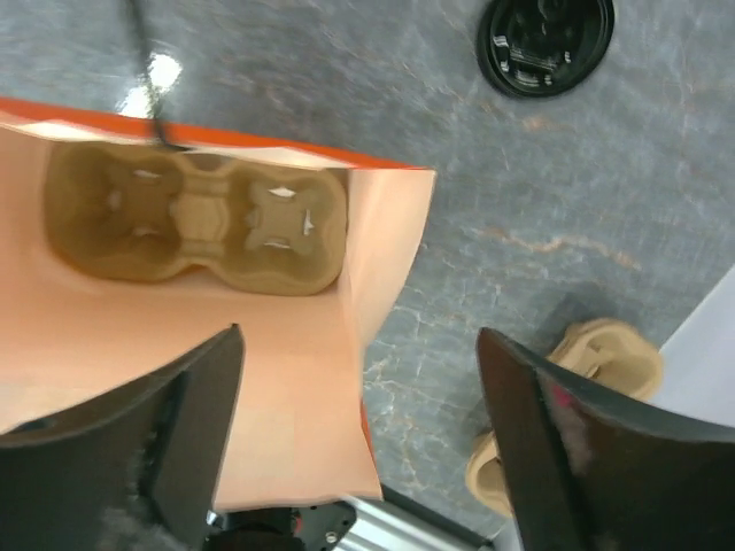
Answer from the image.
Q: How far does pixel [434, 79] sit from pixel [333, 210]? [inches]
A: Approx. 5 in.
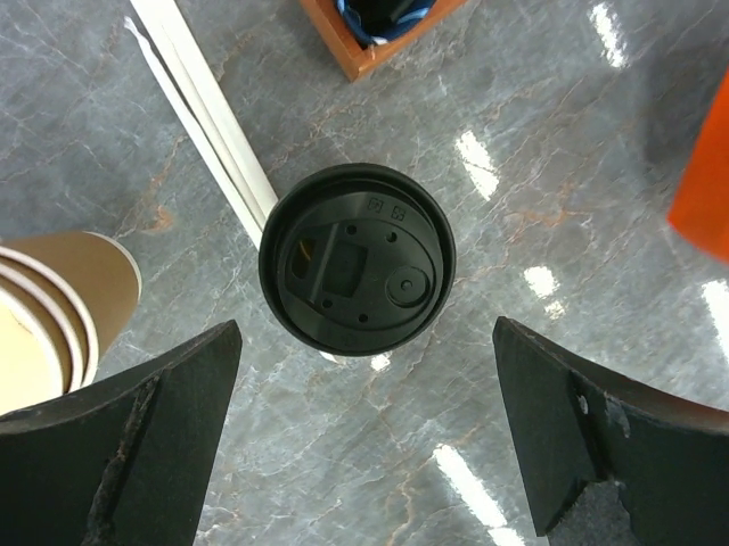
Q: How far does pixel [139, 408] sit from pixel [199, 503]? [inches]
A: Approx. 2 in.
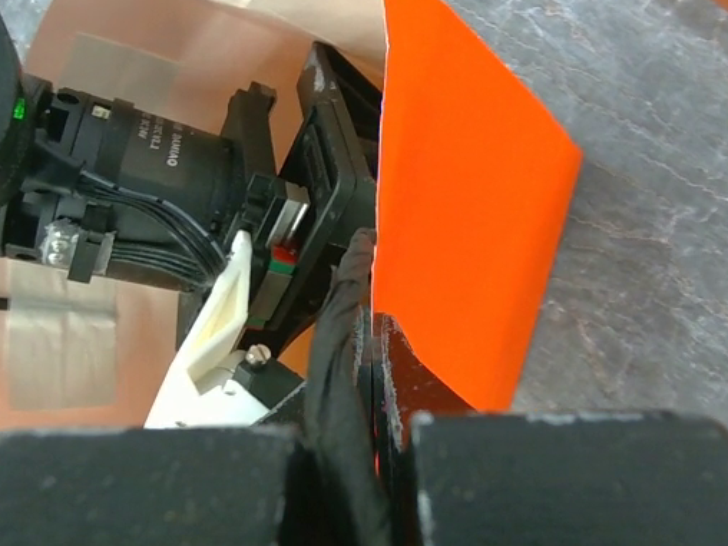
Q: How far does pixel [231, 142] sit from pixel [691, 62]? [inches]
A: Approx. 12 in.
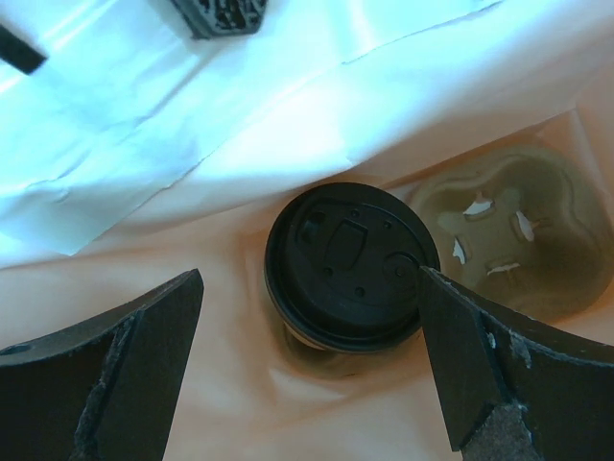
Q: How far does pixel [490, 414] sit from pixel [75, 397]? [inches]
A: Approx. 4 in.
